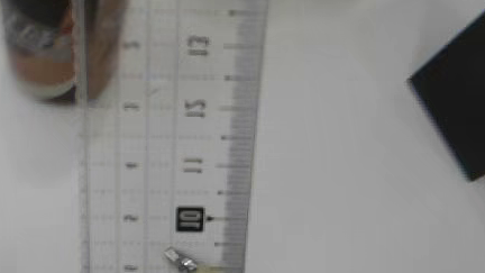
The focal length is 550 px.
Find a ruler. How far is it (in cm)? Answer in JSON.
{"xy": [172, 162], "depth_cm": 9.5}
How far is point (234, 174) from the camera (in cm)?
9.7
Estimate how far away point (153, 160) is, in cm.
9.5
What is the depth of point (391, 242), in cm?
30.2
